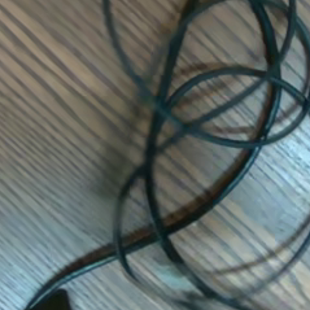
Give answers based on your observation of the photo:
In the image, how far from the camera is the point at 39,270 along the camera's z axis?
0.232m

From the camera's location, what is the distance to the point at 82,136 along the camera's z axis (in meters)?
0.220

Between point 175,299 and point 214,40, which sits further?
point 175,299

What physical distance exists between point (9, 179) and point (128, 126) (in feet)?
0.221

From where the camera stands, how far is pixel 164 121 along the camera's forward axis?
214 mm

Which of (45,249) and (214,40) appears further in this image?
(45,249)

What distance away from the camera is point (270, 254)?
21.9 cm

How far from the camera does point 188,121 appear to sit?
21.3cm

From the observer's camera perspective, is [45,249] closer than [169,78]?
No

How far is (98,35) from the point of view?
0.697 ft

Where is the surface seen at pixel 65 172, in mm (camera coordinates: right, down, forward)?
(-45, 9, 224)

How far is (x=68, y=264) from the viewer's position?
0.756 ft

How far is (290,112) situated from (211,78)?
1.69 inches

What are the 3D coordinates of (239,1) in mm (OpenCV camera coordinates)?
(41, -75, 203)

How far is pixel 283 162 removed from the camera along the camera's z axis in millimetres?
211

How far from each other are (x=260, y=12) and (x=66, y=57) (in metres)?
0.097

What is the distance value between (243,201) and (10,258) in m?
0.126

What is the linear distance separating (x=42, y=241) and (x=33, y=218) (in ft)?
0.044

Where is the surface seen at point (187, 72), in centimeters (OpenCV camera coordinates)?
(1.7, -4.1, 21.0)

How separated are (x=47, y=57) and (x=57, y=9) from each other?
0.077ft

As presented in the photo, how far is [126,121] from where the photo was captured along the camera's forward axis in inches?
8.54
